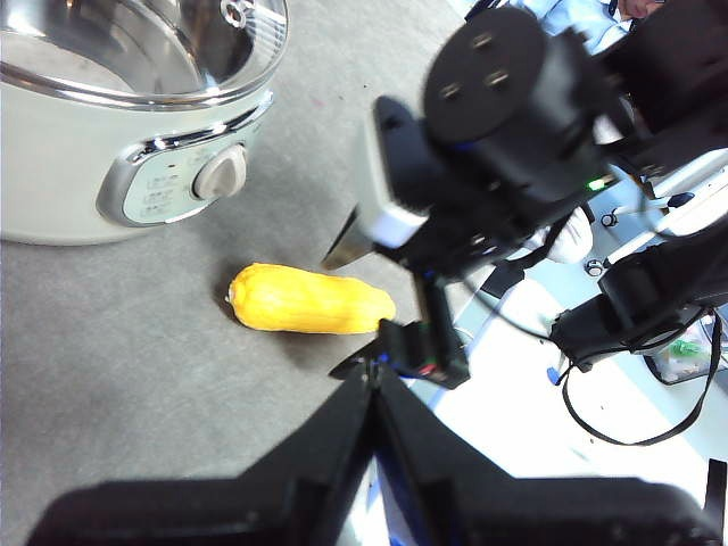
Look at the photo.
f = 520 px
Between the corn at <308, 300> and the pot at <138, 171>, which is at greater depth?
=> corn
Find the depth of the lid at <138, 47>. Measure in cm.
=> 37.9
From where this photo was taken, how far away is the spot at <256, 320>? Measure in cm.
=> 34.0
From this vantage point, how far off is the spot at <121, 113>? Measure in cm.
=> 22.4
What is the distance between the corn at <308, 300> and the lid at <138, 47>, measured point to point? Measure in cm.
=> 22.5
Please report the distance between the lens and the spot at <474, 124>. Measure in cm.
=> 20.8
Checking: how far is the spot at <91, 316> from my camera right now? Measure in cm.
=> 30.4
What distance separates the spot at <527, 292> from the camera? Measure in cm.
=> 55.3
